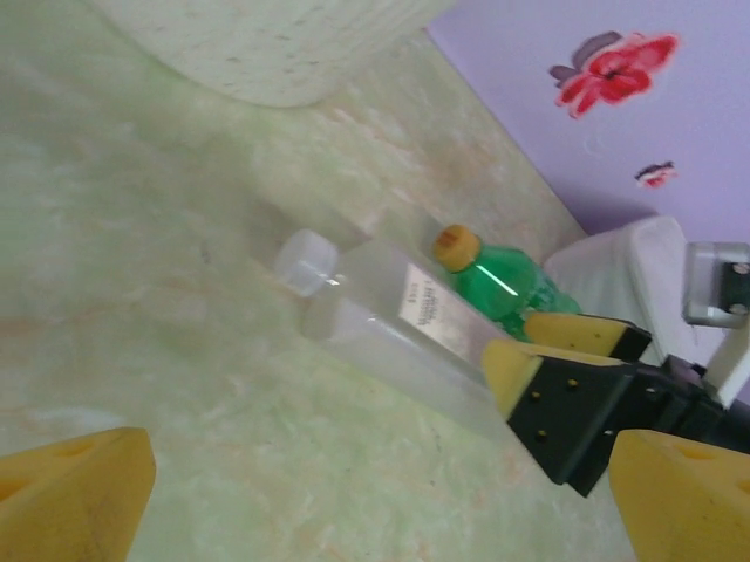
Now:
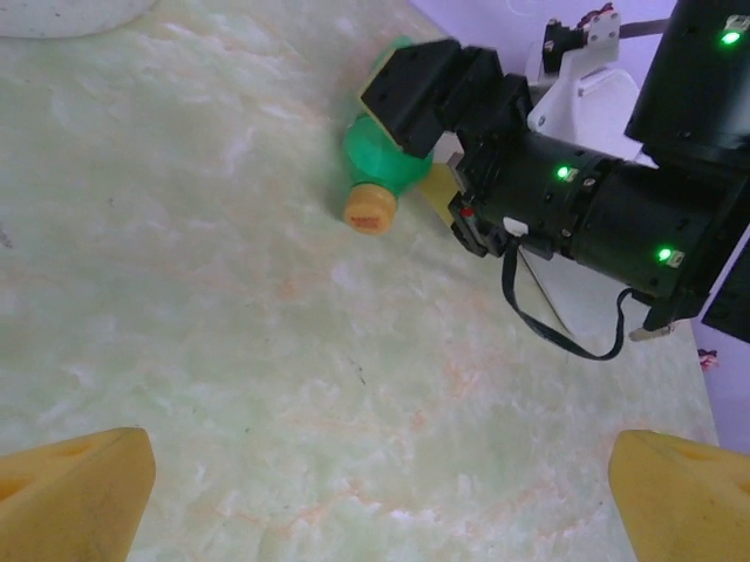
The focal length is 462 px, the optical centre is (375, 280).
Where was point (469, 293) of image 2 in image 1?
hidden
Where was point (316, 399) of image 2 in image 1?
[402, 456]
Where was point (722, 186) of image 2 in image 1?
moved
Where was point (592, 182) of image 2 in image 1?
moved
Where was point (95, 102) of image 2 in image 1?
[282, 160]
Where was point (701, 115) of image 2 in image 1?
moved
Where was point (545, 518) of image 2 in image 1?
out of view
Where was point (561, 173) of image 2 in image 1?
moved
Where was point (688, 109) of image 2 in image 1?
moved
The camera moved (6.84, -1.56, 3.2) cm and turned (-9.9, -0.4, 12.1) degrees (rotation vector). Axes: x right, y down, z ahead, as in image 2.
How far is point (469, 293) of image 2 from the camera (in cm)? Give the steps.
Same point in image 1: hidden, so can't triangulate
Depth by eye ≈ 37.3 cm
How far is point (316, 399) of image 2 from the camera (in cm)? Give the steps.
Same point in image 1: (402, 456)
Lens distortion: small
Without the rotation = (402, 456) rotated by (9.9, 0.4, -12.1) degrees = (430, 361)
Parallax in x = 430 - 316 = 114 px
Pixels from centre = 430 - 375 = 55 px
Depth = (focal length * move right - pixels from centre * move ahead) / parallax = (462 * 6.84 - 55 * 3.2) / 114 = (3160.08 - 176) / 114 = 2984.08 / 114 = 26.2 cm
